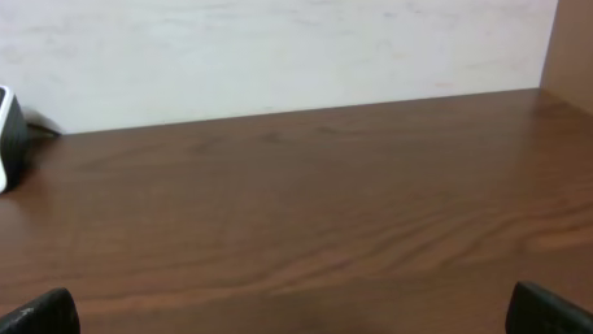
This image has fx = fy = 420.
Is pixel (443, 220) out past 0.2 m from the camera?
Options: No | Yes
Yes
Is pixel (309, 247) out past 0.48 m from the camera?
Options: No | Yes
No
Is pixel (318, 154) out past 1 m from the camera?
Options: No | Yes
No
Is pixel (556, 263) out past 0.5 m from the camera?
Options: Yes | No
No
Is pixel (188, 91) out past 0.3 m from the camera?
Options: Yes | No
Yes
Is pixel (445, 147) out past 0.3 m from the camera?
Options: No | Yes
Yes
